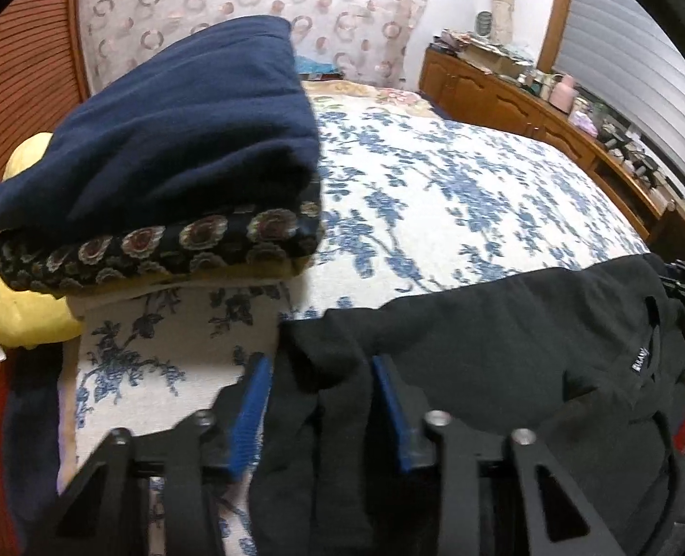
Tell me the distance from the camera to the point at (117, 270). Answer in centimetres.

10.2 cm.

Depth to the point at (245, 199), please. Answer in centimetres.

10.7 cm.

depth from camera for the point at (191, 501)
Answer in centimetres.

4.1 cm.

